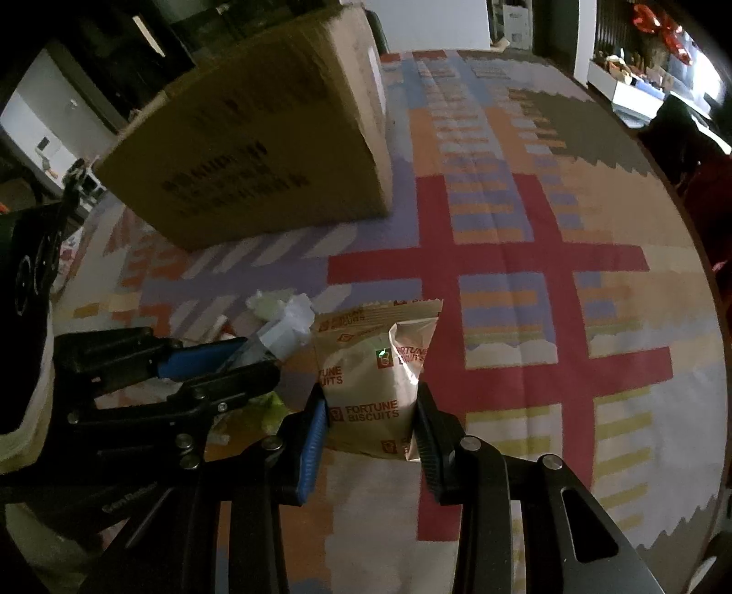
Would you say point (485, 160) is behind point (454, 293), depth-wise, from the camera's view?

yes

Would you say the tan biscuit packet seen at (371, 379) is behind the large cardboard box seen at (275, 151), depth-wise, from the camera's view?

no

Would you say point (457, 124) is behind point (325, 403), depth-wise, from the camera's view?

yes

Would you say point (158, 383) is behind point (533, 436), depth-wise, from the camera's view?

yes

